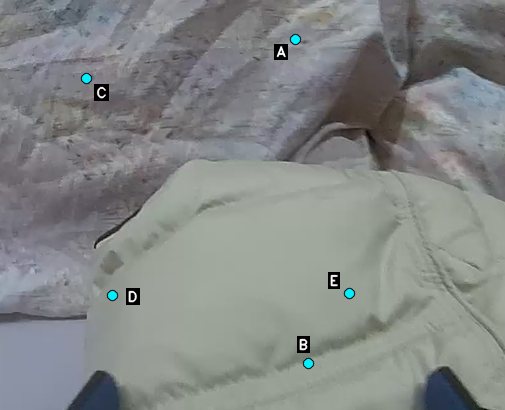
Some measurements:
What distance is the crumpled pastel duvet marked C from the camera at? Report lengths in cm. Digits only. 21.9
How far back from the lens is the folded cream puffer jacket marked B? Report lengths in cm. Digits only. 11.5
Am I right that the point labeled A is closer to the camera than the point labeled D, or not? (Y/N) N
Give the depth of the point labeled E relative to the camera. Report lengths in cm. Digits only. 13.1
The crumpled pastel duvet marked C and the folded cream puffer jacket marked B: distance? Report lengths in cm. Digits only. 20.6
